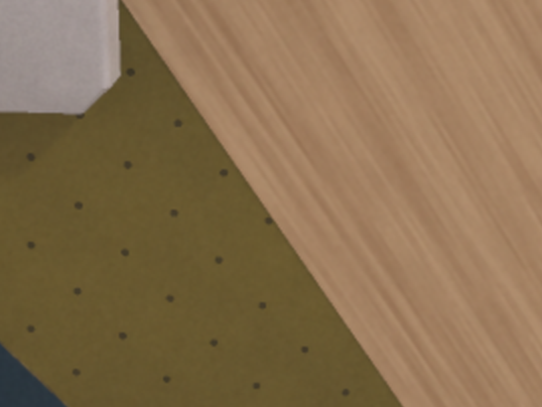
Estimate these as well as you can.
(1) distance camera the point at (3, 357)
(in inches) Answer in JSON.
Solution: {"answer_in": 48.0}
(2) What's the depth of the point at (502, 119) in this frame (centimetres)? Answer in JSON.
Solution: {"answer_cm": 20.4}
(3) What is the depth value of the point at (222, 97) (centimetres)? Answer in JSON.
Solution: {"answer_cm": 20.6}
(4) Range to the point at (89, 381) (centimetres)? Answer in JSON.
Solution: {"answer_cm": 23.5}
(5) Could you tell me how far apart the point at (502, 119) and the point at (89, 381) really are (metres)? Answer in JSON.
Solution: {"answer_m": 0.113}
